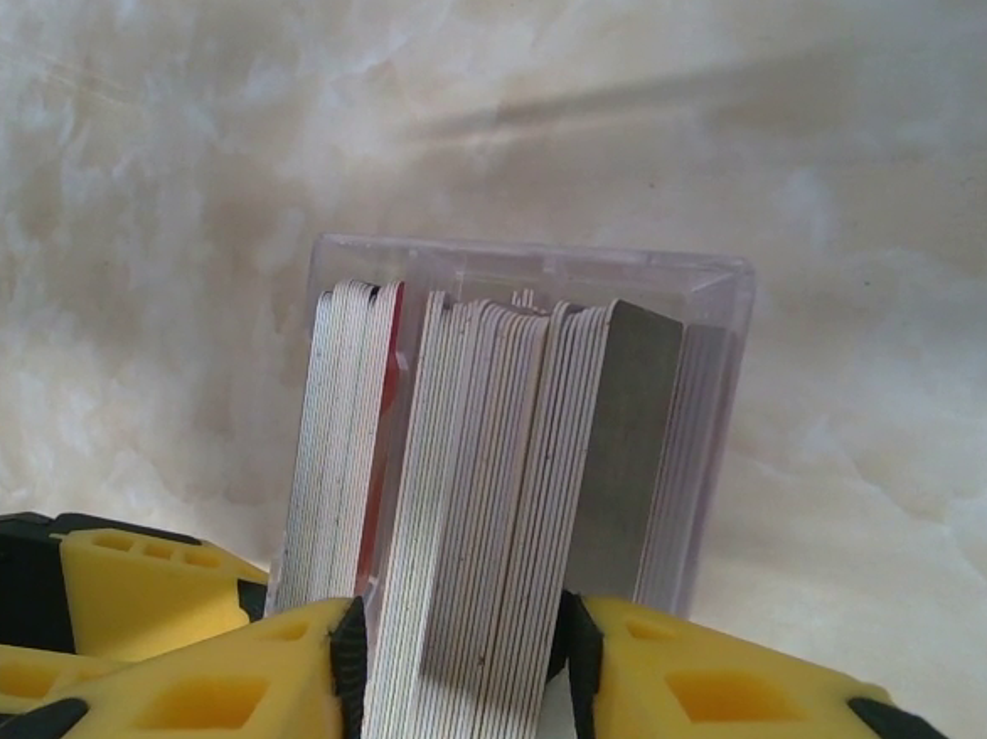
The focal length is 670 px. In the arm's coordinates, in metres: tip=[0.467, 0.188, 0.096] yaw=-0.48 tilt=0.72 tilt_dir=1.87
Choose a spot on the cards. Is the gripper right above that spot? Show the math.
Cards: at (464, 522)
Going straight down, the gripper lands at: (510, 605)
Error right in the image ≈ -0.009 m
Error up in the image ≈ 0.012 m
Image right, in the arm's axes = (cos(yaw), sin(yaw)) = (cos(-0.48), sin(-0.48)) = (0.887, -0.462)
Image up, in the arm's axes = (-sin(yaw), cos(yaw)) = (0.462, 0.887)
Move = error right × image right + error up × image up = -0.009 × (0.887, -0.462) + 0.012 × (0.462, 0.887) = (-0.002, 0.015) m
Goal = tip + move = (0.467, 0.188) + (-0.002, 0.015) = (0.465, 0.203) m
Length of the move = √((-0.002)² + 0.015²) = 0.015 m
Lined up (within 0.02 m)? 0.015 < 0.02, so yes
